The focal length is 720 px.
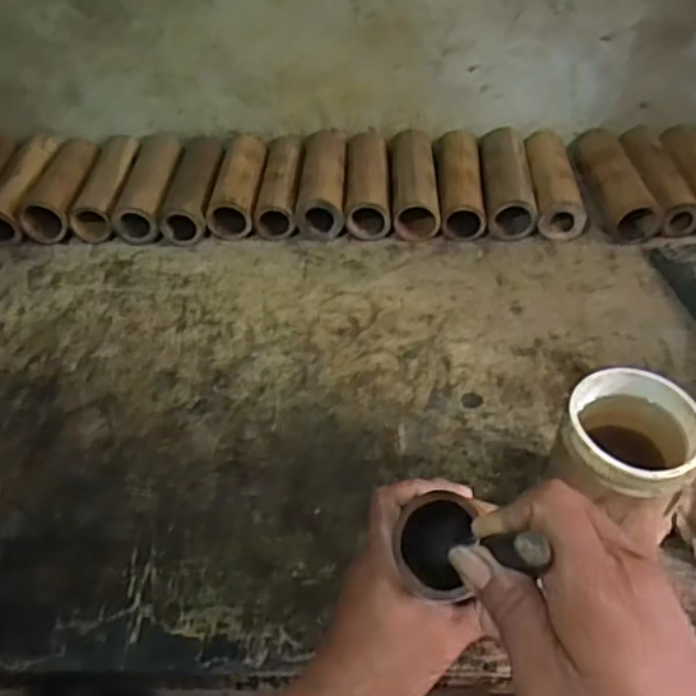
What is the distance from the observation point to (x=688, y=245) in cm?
84.3

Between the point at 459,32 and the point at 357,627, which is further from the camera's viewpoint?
the point at 459,32

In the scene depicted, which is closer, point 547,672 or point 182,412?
point 547,672

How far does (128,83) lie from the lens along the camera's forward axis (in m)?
0.94

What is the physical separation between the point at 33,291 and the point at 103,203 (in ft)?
0.44

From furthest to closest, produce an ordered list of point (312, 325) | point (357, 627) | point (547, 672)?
point (312, 325) → point (357, 627) → point (547, 672)

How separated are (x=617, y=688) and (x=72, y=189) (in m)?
0.83

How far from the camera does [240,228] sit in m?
0.87

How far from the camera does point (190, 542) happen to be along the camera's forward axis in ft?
1.96

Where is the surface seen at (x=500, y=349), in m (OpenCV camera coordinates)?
(0.154, 0.002, 0.731)

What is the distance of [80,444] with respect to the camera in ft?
2.22

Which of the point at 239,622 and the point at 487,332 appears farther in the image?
the point at 487,332

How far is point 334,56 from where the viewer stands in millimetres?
893

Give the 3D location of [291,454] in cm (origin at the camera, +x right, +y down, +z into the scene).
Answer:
(-5.1, 9.7, 65.5)

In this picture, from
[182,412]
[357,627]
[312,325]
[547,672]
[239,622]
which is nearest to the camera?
[547,672]

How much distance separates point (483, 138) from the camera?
0.96 meters

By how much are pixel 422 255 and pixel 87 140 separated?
19.42 inches

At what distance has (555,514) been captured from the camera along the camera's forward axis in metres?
0.28

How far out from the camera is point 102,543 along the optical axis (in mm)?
601

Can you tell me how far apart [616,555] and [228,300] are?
59.0cm

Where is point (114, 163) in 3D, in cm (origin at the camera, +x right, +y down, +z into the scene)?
(-30.5, -24.0, 94.0)

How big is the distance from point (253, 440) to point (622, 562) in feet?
1.42

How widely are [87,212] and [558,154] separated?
1.926 ft
